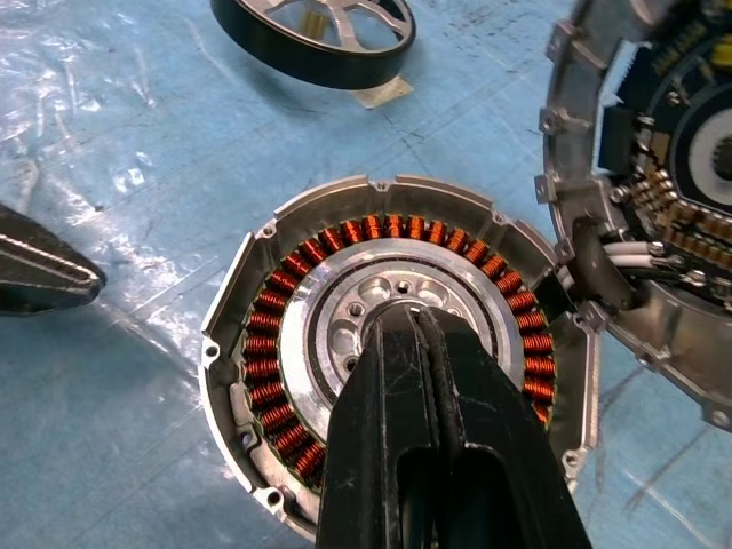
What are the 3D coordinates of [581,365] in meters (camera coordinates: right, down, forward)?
(0.053, 0.021, 0.110)

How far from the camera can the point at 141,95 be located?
0.181m

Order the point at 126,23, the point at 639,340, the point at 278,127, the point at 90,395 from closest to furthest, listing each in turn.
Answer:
1. the point at 639,340
2. the point at 90,395
3. the point at 278,127
4. the point at 126,23

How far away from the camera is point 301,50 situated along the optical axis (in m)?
0.162

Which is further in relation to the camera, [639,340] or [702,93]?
[639,340]

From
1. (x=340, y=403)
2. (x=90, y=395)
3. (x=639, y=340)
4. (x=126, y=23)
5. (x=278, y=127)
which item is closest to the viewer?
(x=340, y=403)

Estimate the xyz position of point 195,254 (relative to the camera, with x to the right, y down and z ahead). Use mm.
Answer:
(-56, -8, 150)

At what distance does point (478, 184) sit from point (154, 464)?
14.2 cm

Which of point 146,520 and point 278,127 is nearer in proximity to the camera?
point 146,520

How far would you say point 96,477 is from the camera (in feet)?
0.386

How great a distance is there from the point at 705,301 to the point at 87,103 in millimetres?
210

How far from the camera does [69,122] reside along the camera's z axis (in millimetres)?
171

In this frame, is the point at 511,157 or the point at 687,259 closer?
the point at 687,259

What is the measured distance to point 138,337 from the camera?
0.136 metres

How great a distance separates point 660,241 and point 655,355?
0.023m

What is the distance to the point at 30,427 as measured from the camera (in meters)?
0.122

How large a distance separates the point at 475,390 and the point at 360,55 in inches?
5.64

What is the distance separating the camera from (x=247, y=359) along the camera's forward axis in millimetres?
110

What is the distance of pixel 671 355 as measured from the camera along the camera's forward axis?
0.090 meters

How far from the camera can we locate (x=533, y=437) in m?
0.063

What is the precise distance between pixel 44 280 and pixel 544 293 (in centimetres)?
12.5

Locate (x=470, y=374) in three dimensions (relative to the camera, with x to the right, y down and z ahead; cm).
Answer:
(1.6, 1.5, 6.9)

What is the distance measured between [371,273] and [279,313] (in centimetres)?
2.6
